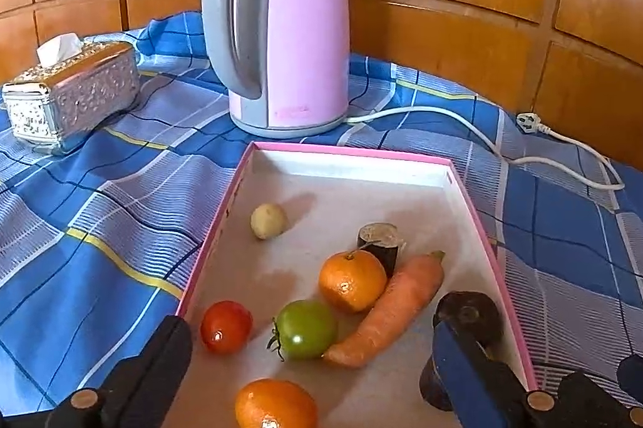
**If a spotlight crossed the photo starting at the left edge, would it light the silver tissue box at column 55, row 106 after or before lighting the centre?**
before

**If this shot were printed on clear film and looked at from the front, would the green tomato at column 305, row 326 appear on the right or left of the carrot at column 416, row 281?**
left

**If the green tomato at column 305, row 326 stays put and the carrot is nudged so they separate, which way is the carrot nudged, right or left, as the camera sees it?**
right

**A tally swapped the sizes of the two items. Which item, the silver tissue box at column 55, row 106 or the green tomato at column 305, row 326, did it record as the large one?**
the green tomato

